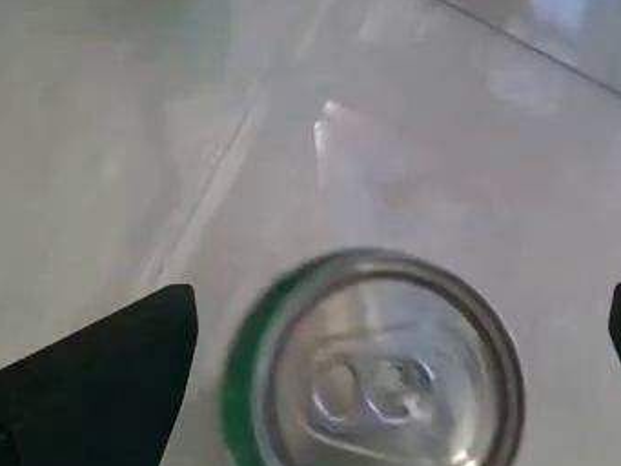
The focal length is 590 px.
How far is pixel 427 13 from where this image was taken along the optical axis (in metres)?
0.304

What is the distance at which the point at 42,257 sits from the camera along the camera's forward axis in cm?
24.0

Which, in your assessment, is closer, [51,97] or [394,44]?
[51,97]

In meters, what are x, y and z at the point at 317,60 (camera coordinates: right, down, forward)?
(0.004, -0.084, 0.285)

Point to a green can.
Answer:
(381, 397)

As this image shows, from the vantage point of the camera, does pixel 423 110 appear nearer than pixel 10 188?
No

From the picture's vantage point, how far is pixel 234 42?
281mm

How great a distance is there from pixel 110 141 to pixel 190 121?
0.035m

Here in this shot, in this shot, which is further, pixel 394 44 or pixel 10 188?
pixel 394 44

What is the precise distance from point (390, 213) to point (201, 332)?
3.79 inches

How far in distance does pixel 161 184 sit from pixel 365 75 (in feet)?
0.363

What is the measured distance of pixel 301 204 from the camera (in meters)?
0.262

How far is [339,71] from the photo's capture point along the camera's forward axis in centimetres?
28.5

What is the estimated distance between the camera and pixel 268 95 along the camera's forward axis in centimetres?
27.6

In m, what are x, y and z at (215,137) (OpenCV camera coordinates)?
(-0.042, -0.043, 0.266)

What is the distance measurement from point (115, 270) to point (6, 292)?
4.0cm

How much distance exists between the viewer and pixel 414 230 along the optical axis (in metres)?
0.266

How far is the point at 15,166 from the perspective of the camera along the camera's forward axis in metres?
0.249
